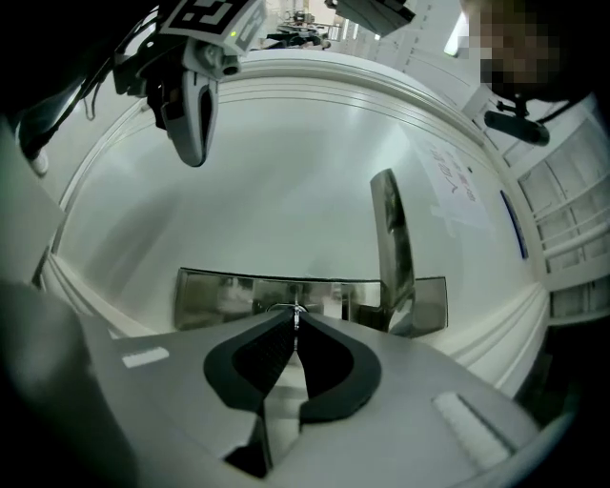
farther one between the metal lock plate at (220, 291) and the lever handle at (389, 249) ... metal lock plate
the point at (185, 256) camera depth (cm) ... 14
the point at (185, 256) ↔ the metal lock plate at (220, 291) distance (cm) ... 7
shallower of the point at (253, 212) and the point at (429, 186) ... point at (253, 212)
